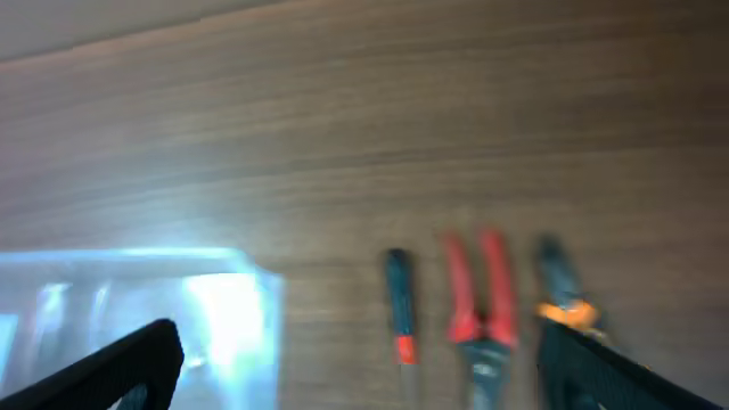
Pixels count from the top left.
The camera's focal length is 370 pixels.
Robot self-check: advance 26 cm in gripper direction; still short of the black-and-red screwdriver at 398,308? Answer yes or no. No
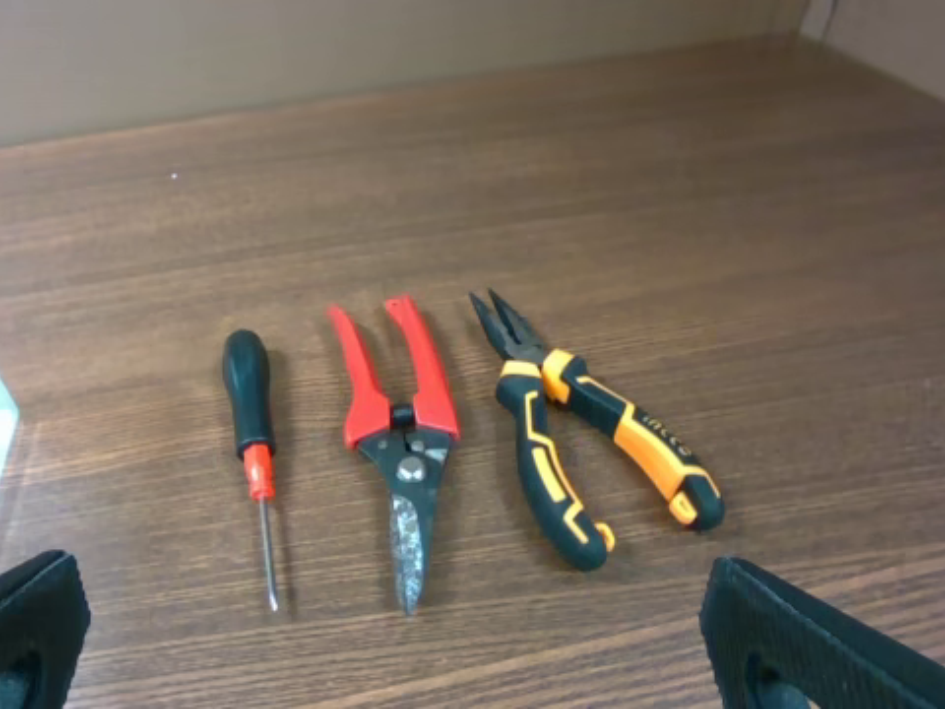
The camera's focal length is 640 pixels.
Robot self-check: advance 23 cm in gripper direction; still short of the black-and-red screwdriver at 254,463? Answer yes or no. No
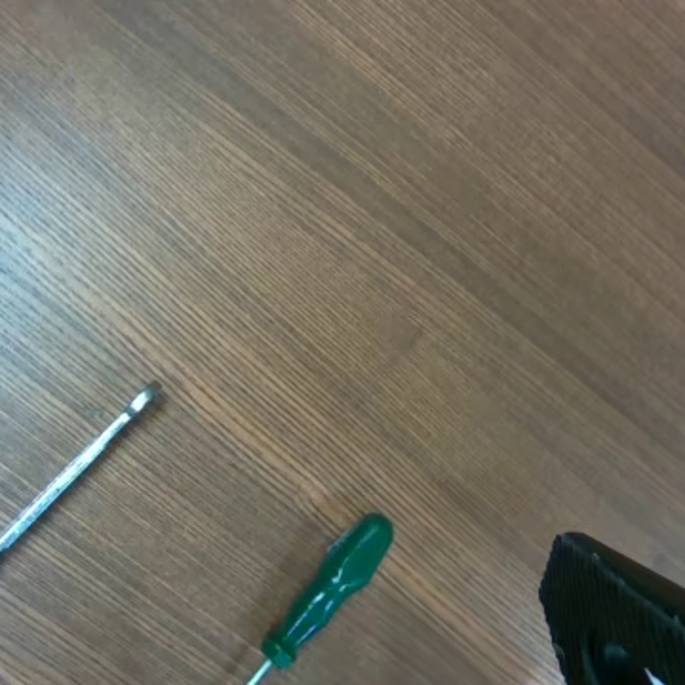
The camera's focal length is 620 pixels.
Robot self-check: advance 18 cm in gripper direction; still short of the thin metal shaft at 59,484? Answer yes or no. No
